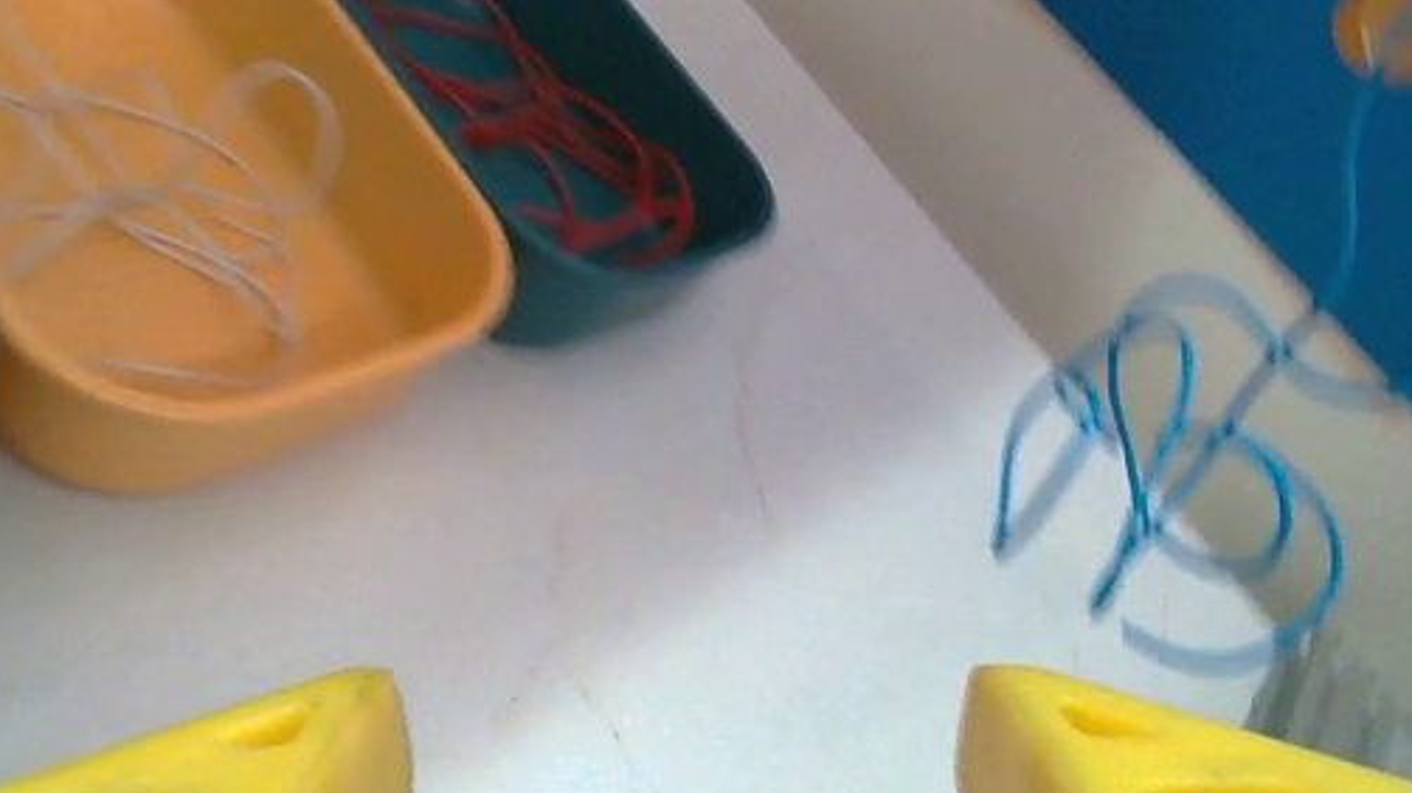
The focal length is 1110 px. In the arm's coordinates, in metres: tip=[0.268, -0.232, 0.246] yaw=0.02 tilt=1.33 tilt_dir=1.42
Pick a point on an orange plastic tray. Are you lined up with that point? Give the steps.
Orange plastic tray: at (468, 282)
Where the gripper would land if it went straight down: below the picture
Offset right in the picture ≈ 0.027 m
Offset up in the picture ≈ 0.241 m
Picture right, in the arm's axes = (cos(yaw), sin(yaw)) = (cos(0.02), sin(0.02)) = (1.000, 0.020)
Picture up, in the arm's axes = (-sin(yaw), cos(yaw)) = (-0.020, 1.000)
Move = offset right * picture right + offset up * picture up = 0.027 * (1.000, 0.020) + 0.241 * (-0.020, 1.000) = (0.022, 0.242) m
New position = tip + move = (0.268, -0.232) + (0.022, 0.242) = (0.290, 0.010) m
Distance to move = sqrt(0.022^2 + 0.242^2) = 0.243 m
Lined up (within 0.02 m)? 0.243 >= 0.02, so no
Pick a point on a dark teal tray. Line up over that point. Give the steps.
Dark teal tray: at (608, 302)
Where the gripper would land if it went straight down: below the picture
Offset right in the picture ≈ 0.081 m
Offset up in the picture ≈ 0.264 m
Picture right, in the arm's axes = (cos(yaw), sin(yaw)) = (cos(0.02), sin(0.02)) = (1.000, 0.020)
Picture up, in the arm's axes = (-sin(yaw), cos(yaw)) = (-0.020, 1.000)
Move = offset right * picture right + offset up * picture up = 0.081 * (1.000, 0.020) + 0.264 * (-0.020, 1.000) = (0.076, 0.266) m
New position = tip + move = (0.268, -0.232) + (0.076, 0.266) = (0.344, 0.034) m
Distance to move = sqrt(0.076^2 + 0.266^2) = 0.277 m
Lined up already (within 0.02 m)? 0.277 >= 0.02, so no
